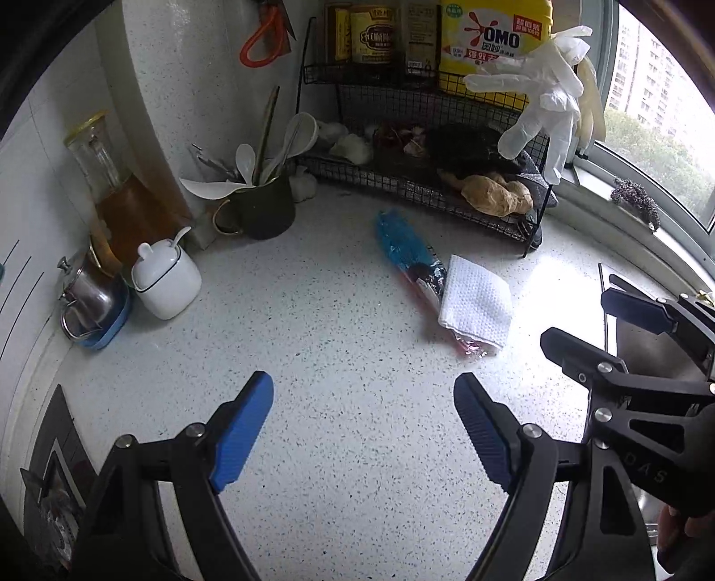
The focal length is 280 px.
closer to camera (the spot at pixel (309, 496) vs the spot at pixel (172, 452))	spot at pixel (172, 452)
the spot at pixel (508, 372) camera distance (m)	0.234
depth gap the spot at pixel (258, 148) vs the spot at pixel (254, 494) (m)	0.144
